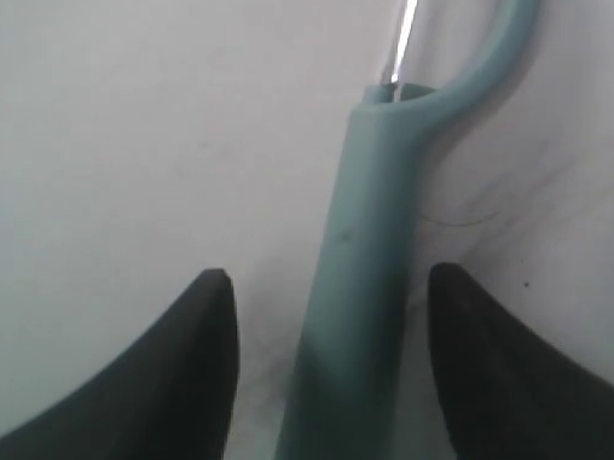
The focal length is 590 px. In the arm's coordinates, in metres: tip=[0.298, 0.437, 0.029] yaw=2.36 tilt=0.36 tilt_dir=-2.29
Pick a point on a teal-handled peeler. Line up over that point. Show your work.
Teal-handled peeler: at (359, 290)
Where the gripper would land: (329, 321)
Error right in the image ~ 0.006 m
Error up in the image ~ 0.007 m
Image right, in the arm's axes = (cos(yaw), sin(yaw)) = (cos(2.36), sin(2.36)) = (-0.710, 0.704)
Image up, in the arm's axes = (-sin(yaw), cos(yaw)) = (-0.704, -0.710)
Move = error right * image right + error up * image up = 0.006 * (-0.710, 0.704) + 0.007 * (-0.704, -0.710) = (-0.009, -0.001) m
Goal = tip + move = (0.298, 0.437) + (-0.009, -0.001) = (0.289, 0.436) m
Length of the move = sqrt((-0.009)**2 + (-0.001)**2) = 0.009 m
Lined up already (within 0.02 m)? 0.009 < 0.02, so yes
